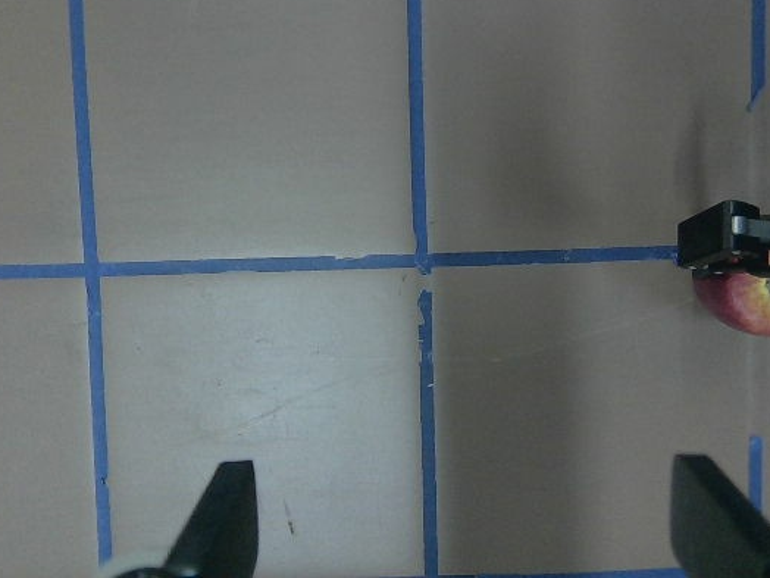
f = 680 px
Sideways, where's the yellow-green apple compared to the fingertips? 203 mm to the right
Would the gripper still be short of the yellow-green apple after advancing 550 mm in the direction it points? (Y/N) N
